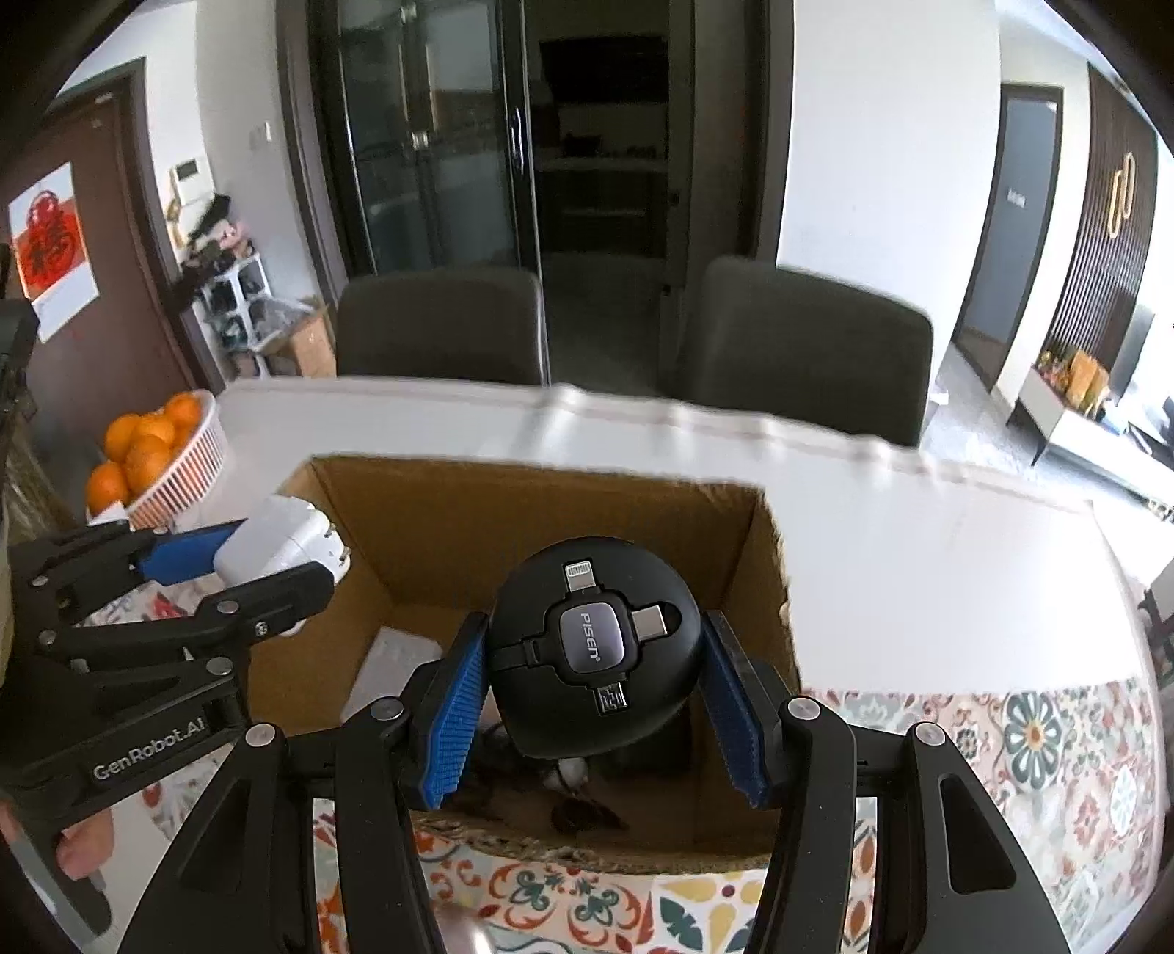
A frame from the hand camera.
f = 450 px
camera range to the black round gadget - 97 mm
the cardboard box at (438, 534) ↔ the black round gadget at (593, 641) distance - 159 mm
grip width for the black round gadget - 52 mm
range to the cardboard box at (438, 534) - 232 mm
